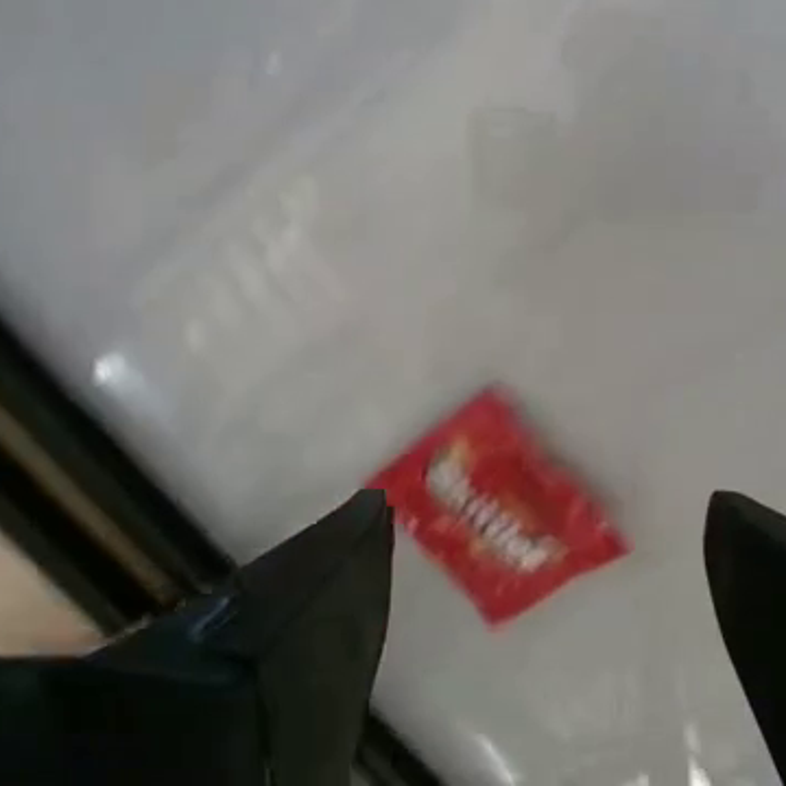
Operator: What's the distance to the red packet at x=496, y=511 from the camera position? I need it in inches.
Robot: 11.1 inches
Operator: Do you know how wide the red packet at x=496, y=511 is? I need it in inches.
Robot: 3.2 inches
